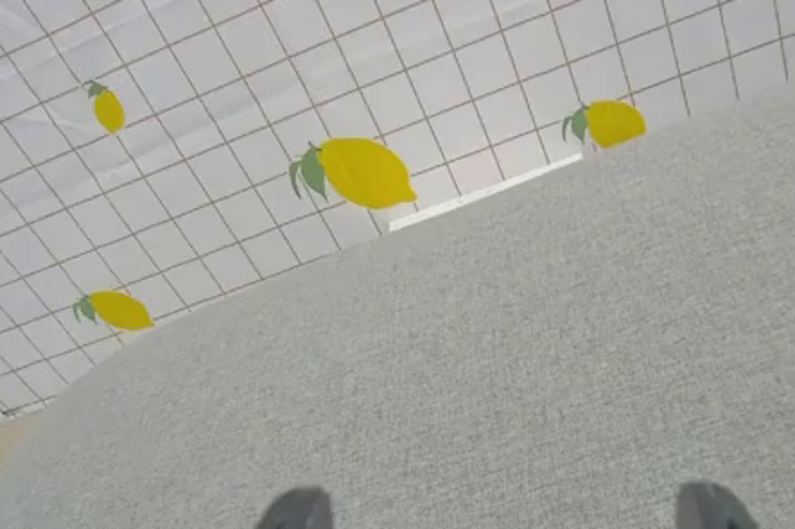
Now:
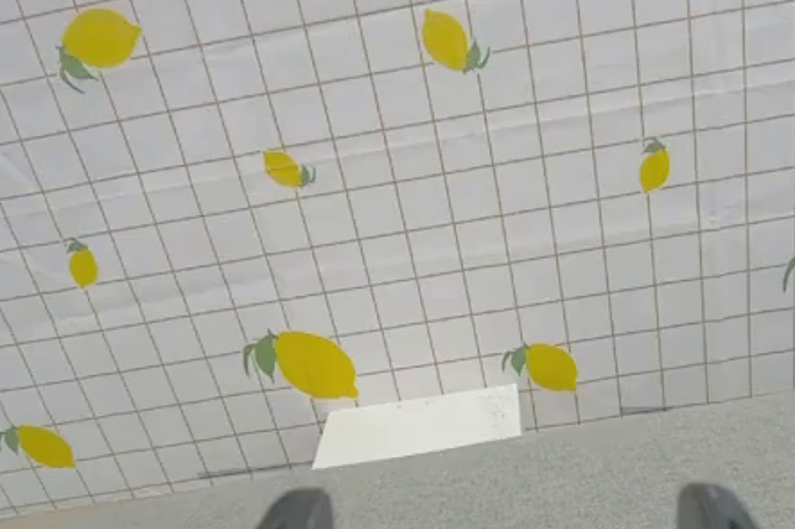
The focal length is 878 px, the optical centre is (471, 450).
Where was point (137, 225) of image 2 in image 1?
[150, 51]
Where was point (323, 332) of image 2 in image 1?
[367, 134]
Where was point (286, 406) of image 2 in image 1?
[344, 223]
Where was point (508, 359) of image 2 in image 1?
[568, 126]
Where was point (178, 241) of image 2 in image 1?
[196, 60]
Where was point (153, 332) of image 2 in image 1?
[194, 168]
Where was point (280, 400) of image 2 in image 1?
[338, 218]
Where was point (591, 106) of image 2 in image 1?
out of view
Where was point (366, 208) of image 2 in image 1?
out of view
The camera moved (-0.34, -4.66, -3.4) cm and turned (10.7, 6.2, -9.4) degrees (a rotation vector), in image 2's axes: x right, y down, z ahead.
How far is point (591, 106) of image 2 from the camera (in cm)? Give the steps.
Same point in image 1: out of view, so can't triangulate
Depth ~ 84.0 cm
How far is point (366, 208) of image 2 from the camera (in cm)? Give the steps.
Same point in image 1: out of view, so can't triangulate
Depth ~ 88.9 cm
